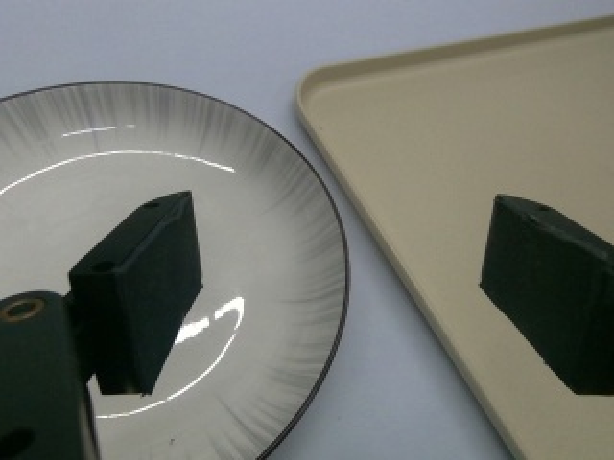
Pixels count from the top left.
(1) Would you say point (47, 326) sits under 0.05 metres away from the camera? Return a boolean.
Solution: false
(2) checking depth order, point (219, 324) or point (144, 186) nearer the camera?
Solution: It looks like point (219, 324) is nearer.
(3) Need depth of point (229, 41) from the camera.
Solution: 0.276 metres.
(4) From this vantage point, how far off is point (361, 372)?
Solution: That's 0.175 metres.
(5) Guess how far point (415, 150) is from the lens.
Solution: Depth: 0.248 metres.
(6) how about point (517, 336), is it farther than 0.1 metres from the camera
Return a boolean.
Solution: true
